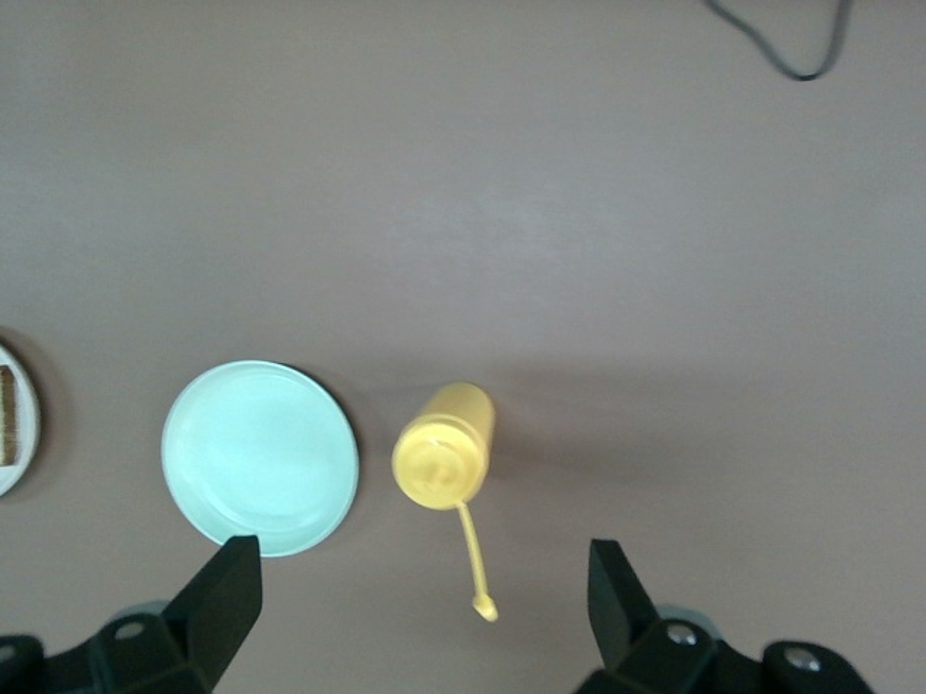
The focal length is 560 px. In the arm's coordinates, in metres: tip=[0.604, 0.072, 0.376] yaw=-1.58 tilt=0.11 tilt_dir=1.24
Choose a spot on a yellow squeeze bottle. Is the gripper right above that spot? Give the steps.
Yellow squeeze bottle: pixel (442, 448)
Spot straight below the gripper: (493, 379)
Offset right in the picture ≈ -0.026 m
Offset up in the picture ≈ -0.024 m
Picture right, in the arm's axes = (cos(yaw), sin(yaw)) = (cos(-1.58), sin(-1.58)) = (-0.009, -1.000)
Picture up, in the arm's axes = (-sin(yaw), cos(yaw)) = (1.000, -0.009)
Move = offset right · picture right + offset up · picture up = -0.026 · (-0.009, -1.000) + (-0.024) · (1.000, -0.009) = (-0.024, 0.026) m
Goal = tip + move = (0.604, 0.072) + (-0.024, 0.026) = (0.580, 0.098) m
Length of the move = √((-0.024)² + 0.026²) = 0.035 m
Lined up (within 0.02 m)? 0.035 ≥ 0.02, so no
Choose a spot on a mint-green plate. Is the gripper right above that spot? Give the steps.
Mint-green plate: pixel (258, 444)
Spot straight below the gripper: (493, 379)
Offset right in the picture ≈ -0.237 m
Offset up in the picture ≈ -0.066 m
Picture right, in the arm's axes = (cos(yaw), sin(yaw)) = (cos(-1.58), sin(-1.58)) = (-0.009, -1.000)
Picture up, in the arm's axes = (-sin(yaw), cos(yaw)) = (1.000, -0.009)
Move = offset right · picture right + offset up · picture up = -0.237 · (-0.009, -1.000) + (-0.066) · (1.000, -0.009) = (-0.064, 0.238) m
Goal = tip + move = (0.604, 0.072) + (-0.064, 0.238) = (0.540, 0.310) m
Length of the move = √((-0.064)² + 0.238²) = 0.246 m
Lined up (within 0.02 m)? 0.246 ≥ 0.02, so no
